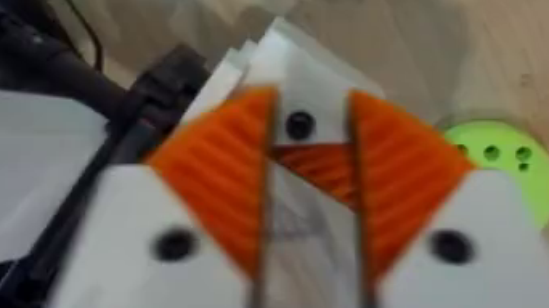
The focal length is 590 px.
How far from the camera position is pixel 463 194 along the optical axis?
12.9cm

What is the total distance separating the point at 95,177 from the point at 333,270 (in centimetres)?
26.9

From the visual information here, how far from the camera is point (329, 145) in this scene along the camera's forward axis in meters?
0.200

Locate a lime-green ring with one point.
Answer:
(508, 164)

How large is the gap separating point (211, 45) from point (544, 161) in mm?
225

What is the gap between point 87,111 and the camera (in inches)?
7.46

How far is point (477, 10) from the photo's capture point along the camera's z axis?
1.158 ft

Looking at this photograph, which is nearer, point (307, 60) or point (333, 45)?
point (307, 60)

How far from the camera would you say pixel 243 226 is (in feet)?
0.405

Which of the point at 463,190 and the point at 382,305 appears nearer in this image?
the point at 382,305

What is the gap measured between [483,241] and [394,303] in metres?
0.025

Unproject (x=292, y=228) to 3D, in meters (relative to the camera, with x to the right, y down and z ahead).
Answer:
(0.013, 0.052, 0.423)

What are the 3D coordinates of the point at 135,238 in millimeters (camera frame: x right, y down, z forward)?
(-27, 17, 120)

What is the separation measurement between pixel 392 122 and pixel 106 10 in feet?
0.909

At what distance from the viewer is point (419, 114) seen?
15.02 inches

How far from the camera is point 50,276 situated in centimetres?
21.0

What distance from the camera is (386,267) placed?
114 millimetres

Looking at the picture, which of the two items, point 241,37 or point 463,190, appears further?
point 241,37
